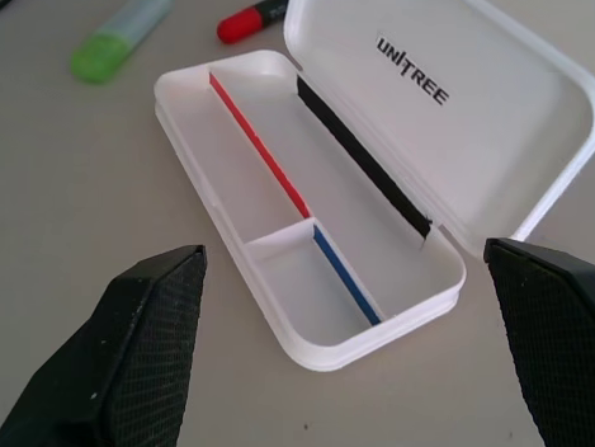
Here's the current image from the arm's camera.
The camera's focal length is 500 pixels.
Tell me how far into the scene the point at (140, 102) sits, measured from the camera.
304 mm
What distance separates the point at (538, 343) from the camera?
81 mm
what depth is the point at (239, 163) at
268 mm
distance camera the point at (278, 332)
203 mm
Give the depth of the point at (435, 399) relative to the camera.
197 mm
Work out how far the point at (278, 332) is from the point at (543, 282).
136 mm
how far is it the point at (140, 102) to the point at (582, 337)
285 mm
